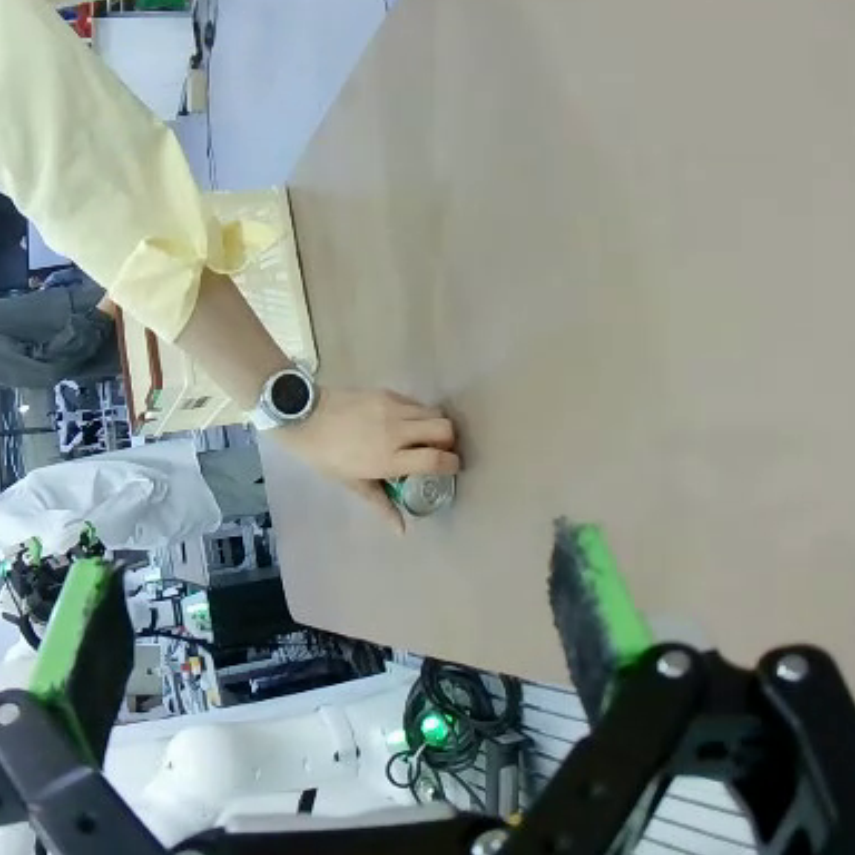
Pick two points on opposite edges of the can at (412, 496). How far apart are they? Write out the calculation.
Actual span ≈ 5.7 cm
Endpoints: (390, 496), (453, 496)
Span in the image = 453 - 390 = 63 px
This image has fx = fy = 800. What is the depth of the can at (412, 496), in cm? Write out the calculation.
Depth = focal length * actual span / span in the image = 800 * 5.7 / 63 = 72.4 cm
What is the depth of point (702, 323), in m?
0.399
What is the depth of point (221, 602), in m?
2.946
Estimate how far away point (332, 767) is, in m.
0.983
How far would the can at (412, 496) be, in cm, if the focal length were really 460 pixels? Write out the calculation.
Depth = focal length * actual span / span in the image = 460 * 5.7 / 63 = 41.6 cm
